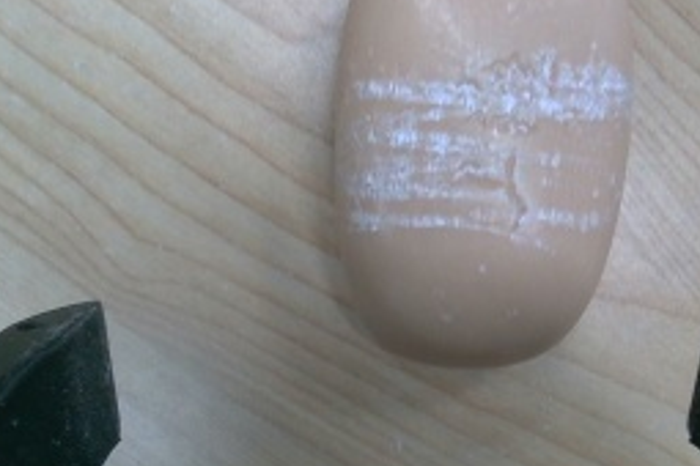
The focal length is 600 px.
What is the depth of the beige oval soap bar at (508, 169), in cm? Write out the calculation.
Physical size ≈ 5.3 cm
Edge pixels: (336, 169), (624, 169)
Size in the image = 624 − 336 = 288 px
Distance from the camera = focal length × physical size / size in the image = 600 × 5.3 / 288 = 11.0 cm
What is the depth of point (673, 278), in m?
0.138
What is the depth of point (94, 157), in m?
0.128
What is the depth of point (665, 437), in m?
0.147
